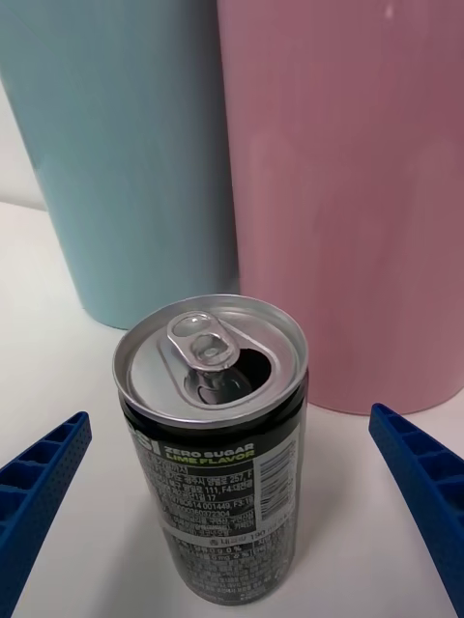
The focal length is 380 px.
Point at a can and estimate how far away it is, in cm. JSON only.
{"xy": [217, 415], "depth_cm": 8.5}
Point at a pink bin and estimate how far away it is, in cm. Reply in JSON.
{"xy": [347, 155], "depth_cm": 13.6}
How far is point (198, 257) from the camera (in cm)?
25.0
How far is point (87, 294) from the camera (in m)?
0.281
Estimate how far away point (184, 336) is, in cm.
11.0
